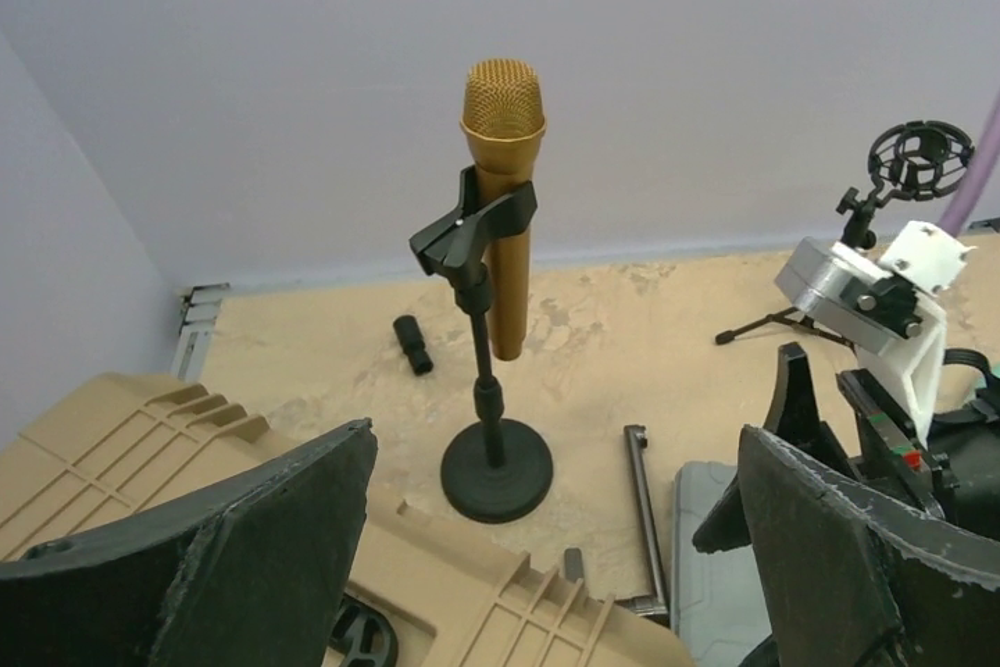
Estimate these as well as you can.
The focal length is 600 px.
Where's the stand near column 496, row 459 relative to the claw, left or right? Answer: That's left.
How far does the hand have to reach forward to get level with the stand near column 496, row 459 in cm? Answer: 21.2 cm forward.
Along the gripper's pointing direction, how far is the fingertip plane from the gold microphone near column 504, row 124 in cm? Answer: It's 22.6 cm.
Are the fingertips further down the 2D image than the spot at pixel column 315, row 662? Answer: No.
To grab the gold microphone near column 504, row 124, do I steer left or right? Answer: I'm going with left.
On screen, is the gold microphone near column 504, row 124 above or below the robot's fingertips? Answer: In the frame, the gold microphone near column 504, row 124 is above the robot's fingertips.
